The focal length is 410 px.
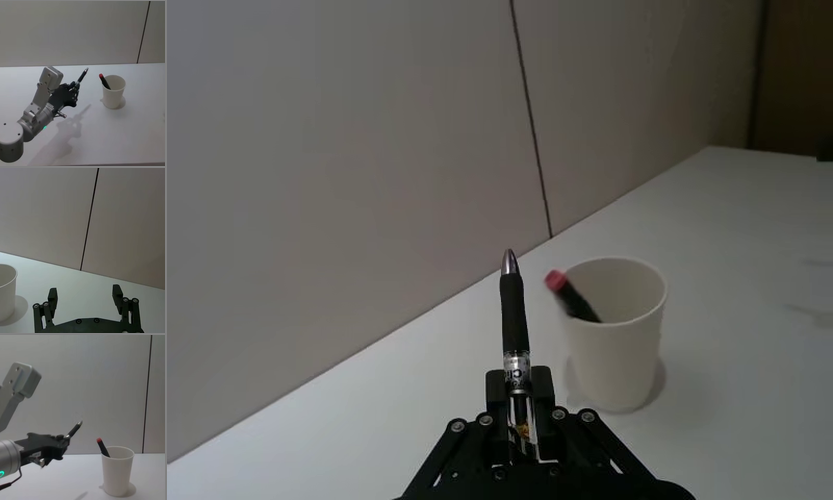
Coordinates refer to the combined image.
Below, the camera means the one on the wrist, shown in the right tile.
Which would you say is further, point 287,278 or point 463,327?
point 463,327

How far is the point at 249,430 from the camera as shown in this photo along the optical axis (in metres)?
0.394

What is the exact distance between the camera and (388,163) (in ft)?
1.435

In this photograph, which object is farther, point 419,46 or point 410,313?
point 410,313

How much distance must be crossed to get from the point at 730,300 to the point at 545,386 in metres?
0.347

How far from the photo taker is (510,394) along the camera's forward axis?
0.166 meters

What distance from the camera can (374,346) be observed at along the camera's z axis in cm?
47.3

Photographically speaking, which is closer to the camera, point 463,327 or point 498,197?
point 463,327

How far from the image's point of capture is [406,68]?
419mm

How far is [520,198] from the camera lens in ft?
1.837

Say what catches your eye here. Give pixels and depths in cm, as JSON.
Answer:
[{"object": "pen", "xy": [513, 309], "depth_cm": 18.6}]

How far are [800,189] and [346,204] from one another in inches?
24.62

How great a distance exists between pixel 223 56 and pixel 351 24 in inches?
4.41

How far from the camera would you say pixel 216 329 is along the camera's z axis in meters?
0.381

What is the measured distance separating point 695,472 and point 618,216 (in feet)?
1.314

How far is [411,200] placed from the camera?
466 mm

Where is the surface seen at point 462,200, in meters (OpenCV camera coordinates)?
(-0.047, -0.054, 0.507)

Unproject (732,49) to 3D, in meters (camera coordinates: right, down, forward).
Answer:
(0.405, -0.341, 0.712)
